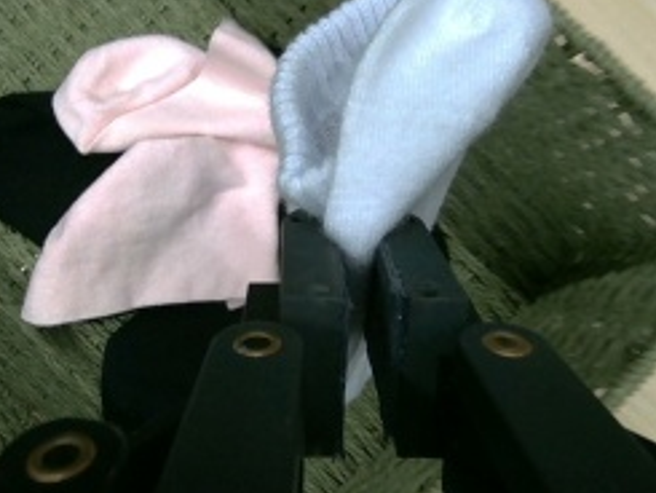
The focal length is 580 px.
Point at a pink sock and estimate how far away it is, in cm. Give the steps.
Position in the image: (164, 237)
Edges: (145, 37), (150, 303)
Size in the image = √((150 - 145)² + (303 - 37)²) = 266 px
True size ≈ 12.8 cm
Depth = focal length × true size / size in the image = 580 × 12.8 / 266 = 27.9 cm
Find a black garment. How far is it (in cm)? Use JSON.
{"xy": [22, 172], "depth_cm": 27.9}
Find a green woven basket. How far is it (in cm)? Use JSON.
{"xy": [611, 229], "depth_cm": 24.6}
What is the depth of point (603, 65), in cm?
18.1
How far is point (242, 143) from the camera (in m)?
0.270
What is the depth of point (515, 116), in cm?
24.2
